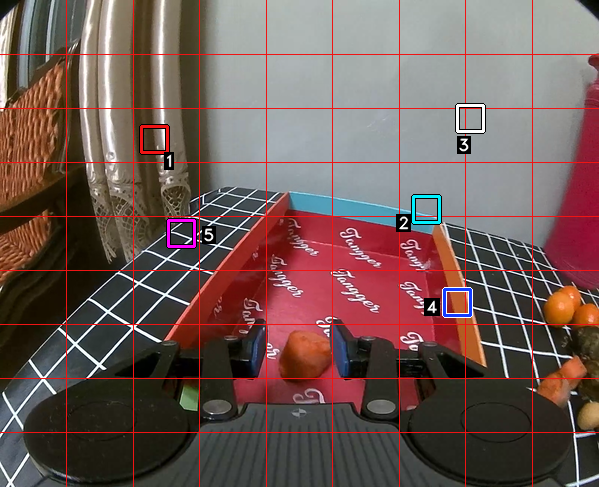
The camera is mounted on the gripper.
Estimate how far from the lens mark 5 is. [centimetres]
33.2
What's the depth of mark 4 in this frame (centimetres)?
17.7
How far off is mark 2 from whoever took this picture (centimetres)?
43.3
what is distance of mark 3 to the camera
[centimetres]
33.2
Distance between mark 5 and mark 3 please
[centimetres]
45.6
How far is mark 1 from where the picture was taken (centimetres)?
43.0
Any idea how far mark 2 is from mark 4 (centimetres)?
29.8
